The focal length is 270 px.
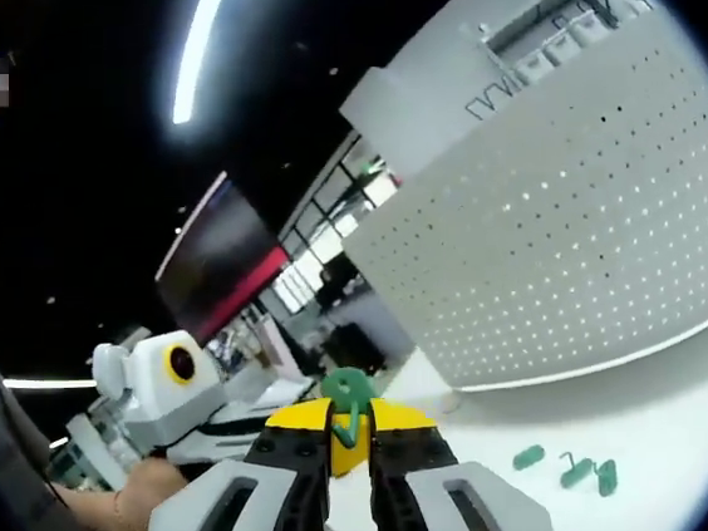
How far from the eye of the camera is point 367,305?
2.675 metres

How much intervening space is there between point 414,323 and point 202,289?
0.693 m

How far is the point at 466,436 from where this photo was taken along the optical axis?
34.2 centimetres

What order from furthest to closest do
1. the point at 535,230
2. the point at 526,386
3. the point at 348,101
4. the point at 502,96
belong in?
the point at 348,101 > the point at 502,96 > the point at 526,386 > the point at 535,230

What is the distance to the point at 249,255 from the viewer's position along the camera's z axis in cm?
70.9

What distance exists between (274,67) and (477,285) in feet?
8.201

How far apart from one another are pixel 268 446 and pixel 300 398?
0.744 meters

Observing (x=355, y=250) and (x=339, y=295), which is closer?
(x=355, y=250)

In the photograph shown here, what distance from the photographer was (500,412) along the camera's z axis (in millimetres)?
337

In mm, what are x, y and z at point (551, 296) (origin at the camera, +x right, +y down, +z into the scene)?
(247, 36, 263)

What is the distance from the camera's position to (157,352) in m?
0.119

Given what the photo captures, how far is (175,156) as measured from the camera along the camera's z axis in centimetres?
196.9

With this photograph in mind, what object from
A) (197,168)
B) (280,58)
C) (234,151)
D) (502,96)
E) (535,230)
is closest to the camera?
(535,230)

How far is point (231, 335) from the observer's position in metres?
4.450

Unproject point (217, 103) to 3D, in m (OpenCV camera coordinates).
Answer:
(-1.198, -1.459, 1.817)

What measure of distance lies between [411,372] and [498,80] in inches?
104.64

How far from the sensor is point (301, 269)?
558.7 cm

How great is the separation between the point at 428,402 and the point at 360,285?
7.863ft

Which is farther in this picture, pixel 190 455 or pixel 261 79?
pixel 261 79

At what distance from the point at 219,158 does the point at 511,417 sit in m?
3.094

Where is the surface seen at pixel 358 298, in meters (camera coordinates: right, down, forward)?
(0.045, 0.332, 2.695)

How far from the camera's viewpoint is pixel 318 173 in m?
4.339
